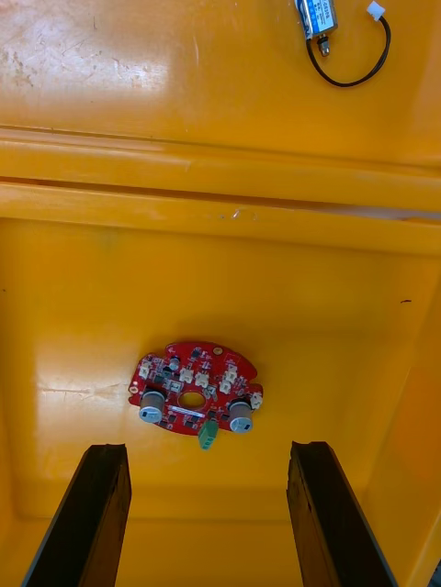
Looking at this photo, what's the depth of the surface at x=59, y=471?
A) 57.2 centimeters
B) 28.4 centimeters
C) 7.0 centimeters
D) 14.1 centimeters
B) 28.4 centimeters
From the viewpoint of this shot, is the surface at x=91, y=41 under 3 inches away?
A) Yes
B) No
B) No
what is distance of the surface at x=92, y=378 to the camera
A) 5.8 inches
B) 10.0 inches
B) 10.0 inches
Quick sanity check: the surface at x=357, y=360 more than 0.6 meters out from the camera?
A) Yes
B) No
B) No
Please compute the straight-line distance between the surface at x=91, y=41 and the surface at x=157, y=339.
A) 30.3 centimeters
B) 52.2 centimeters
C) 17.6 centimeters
C) 17.6 centimeters
